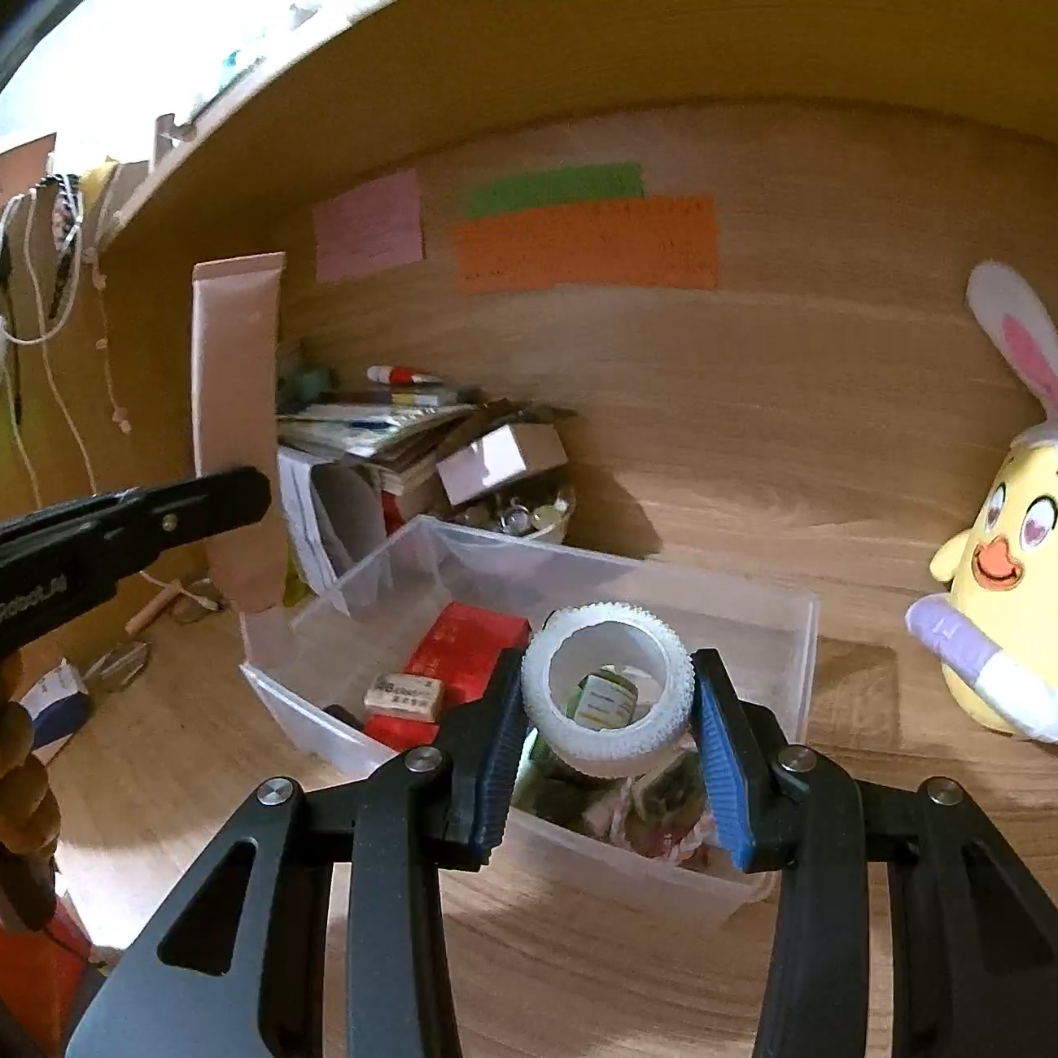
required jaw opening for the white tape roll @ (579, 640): 36 mm
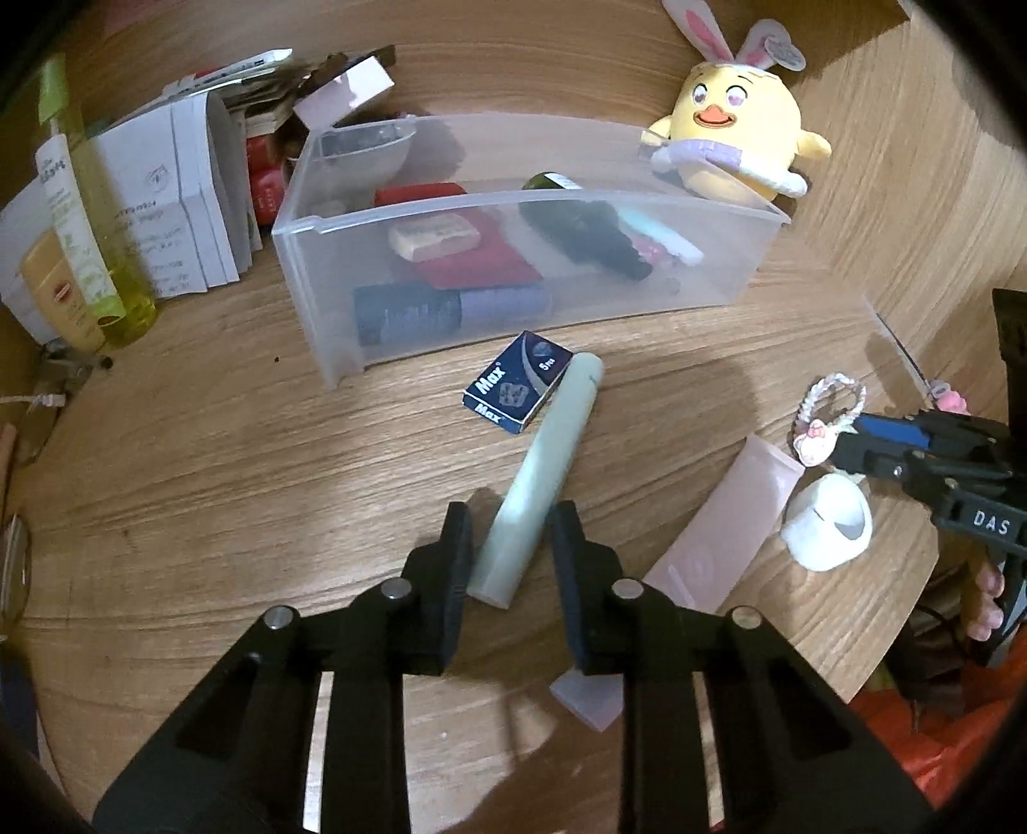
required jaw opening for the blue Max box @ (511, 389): 27 mm
